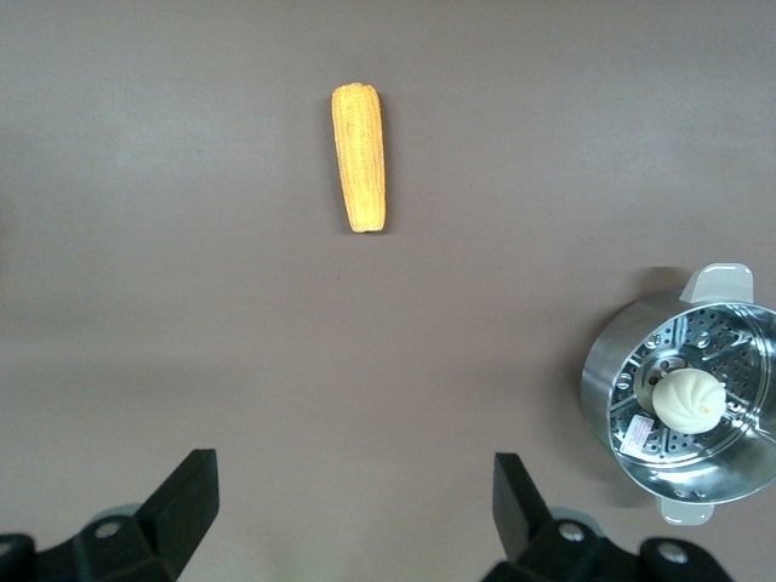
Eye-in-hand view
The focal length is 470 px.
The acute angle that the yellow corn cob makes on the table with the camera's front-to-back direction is 3°.
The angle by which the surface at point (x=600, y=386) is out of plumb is 2°.
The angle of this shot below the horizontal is 78°.
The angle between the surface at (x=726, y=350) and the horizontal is 7°.
